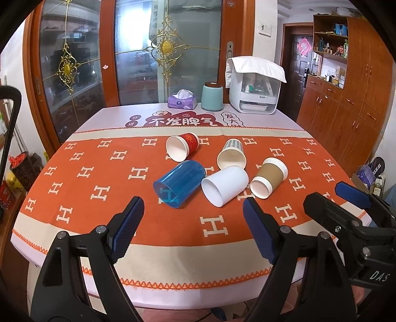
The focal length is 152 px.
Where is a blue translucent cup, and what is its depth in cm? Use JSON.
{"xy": [179, 183], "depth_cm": 29.1}
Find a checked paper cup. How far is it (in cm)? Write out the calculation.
Location: (231, 155)
Endpoints: (218, 154), (244, 153)
Apparent span = √((244 - 218)² + (154 - 153)²) = 26 px
Physical span ≈ 6.4 cm
Depth = focal length · physical span / apparent span = 152 · 6.4 / 26 = 37.4 cm
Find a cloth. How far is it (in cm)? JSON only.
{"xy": [258, 67], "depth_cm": 60.7}
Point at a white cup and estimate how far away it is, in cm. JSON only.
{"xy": [224, 188], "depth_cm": 29.1}
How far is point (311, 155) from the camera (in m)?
0.482
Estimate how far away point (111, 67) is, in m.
0.685
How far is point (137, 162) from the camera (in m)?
0.420
